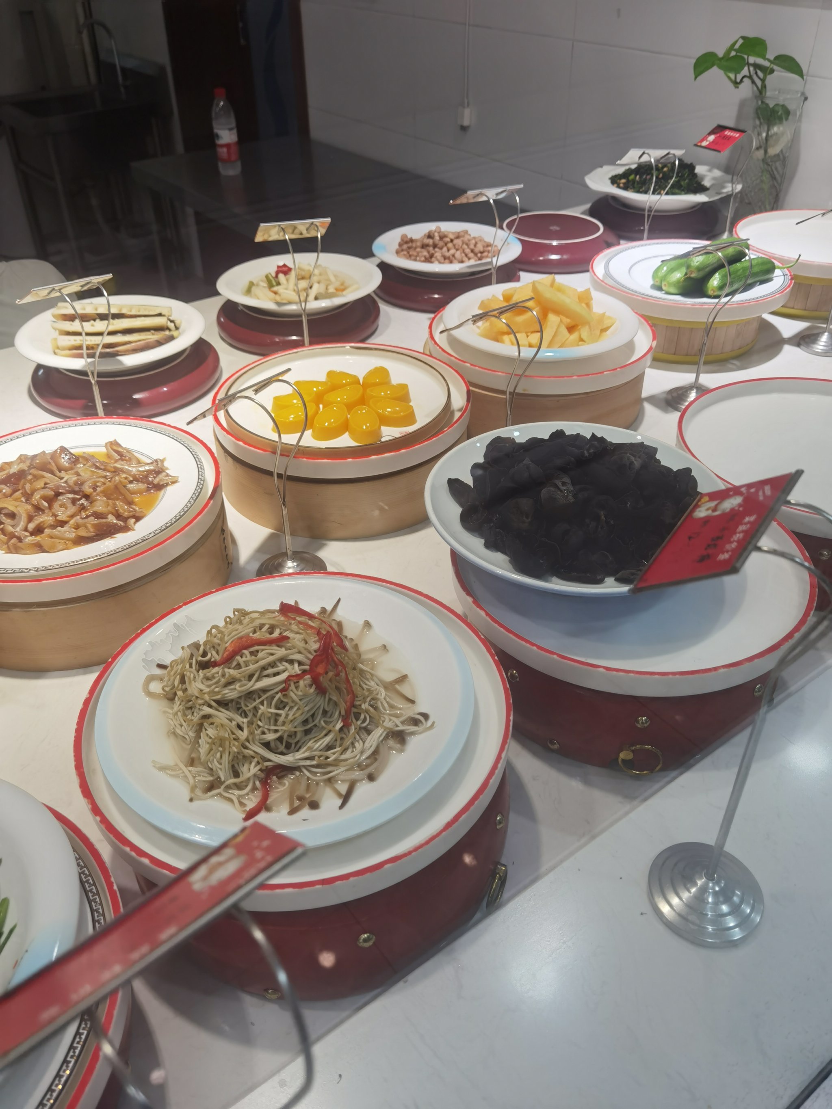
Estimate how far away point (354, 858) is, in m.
0.58
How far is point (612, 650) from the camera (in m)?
0.75
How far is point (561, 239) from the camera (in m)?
1.64
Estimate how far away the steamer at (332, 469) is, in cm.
111.1
